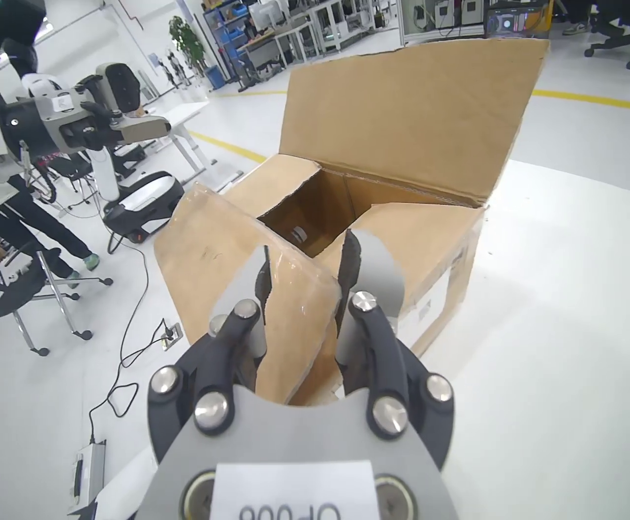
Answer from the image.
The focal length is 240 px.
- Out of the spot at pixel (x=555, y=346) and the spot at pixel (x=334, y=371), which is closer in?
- That would be the spot at pixel (x=334, y=371).
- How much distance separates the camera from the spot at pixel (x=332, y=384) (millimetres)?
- Its depth is about 143 mm.
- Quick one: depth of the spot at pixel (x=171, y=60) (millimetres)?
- Around 4823 mm.
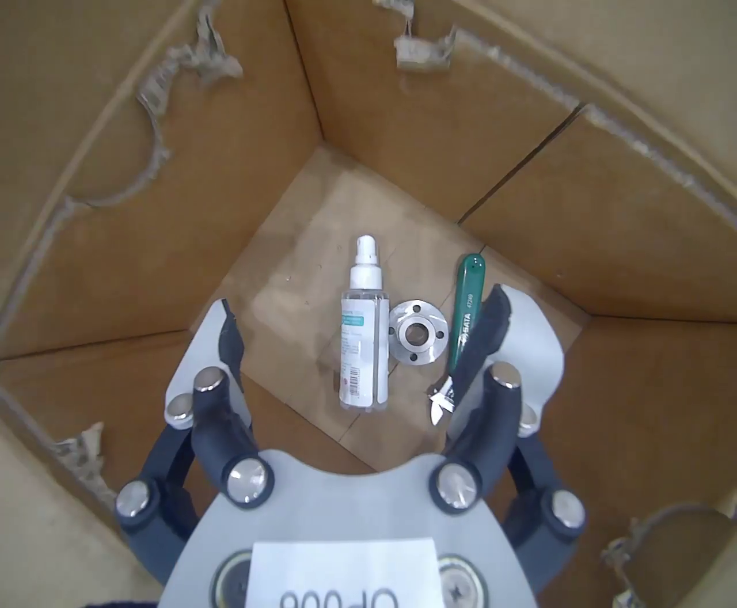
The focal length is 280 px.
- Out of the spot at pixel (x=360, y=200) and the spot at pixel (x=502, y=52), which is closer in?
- That would be the spot at pixel (x=502, y=52).
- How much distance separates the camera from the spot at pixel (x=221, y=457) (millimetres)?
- Its depth is about 63 mm.
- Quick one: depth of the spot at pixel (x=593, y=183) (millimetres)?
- Around 118 mm.
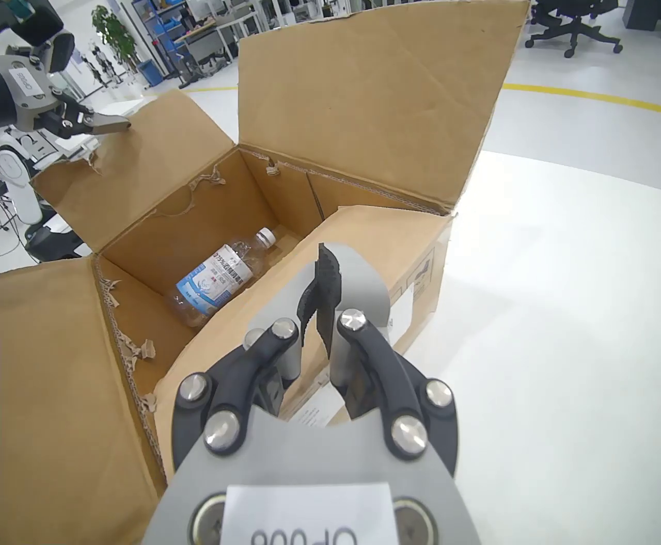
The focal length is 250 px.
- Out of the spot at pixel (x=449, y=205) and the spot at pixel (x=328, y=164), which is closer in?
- That would be the spot at pixel (x=449, y=205).
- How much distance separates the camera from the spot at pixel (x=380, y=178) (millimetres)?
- Its depth is about 215 mm.
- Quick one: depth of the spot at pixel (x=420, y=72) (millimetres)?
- Around 177 mm.
